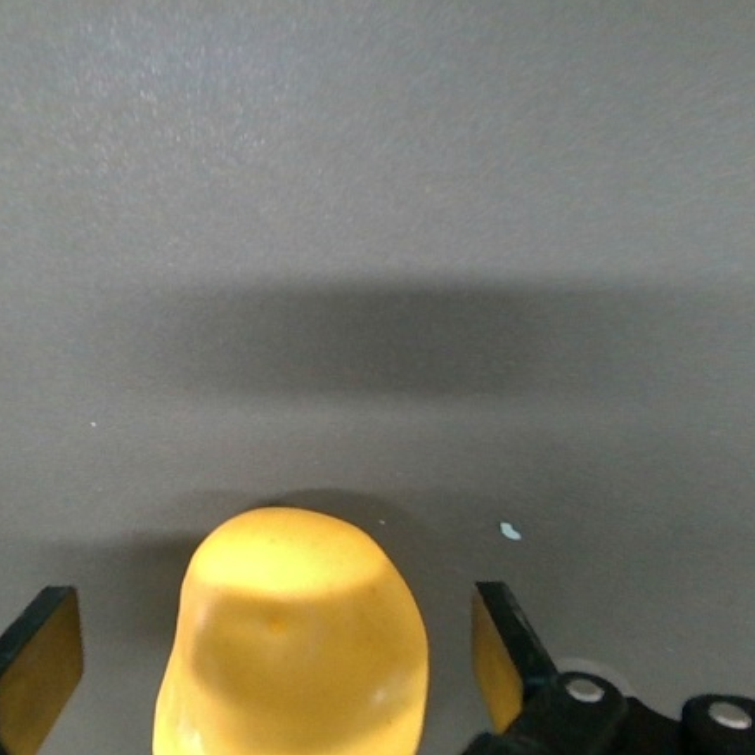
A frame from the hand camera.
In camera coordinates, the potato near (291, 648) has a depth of 14.8 centimeters.
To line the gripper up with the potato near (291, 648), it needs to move 0.4 centimeters to the right.
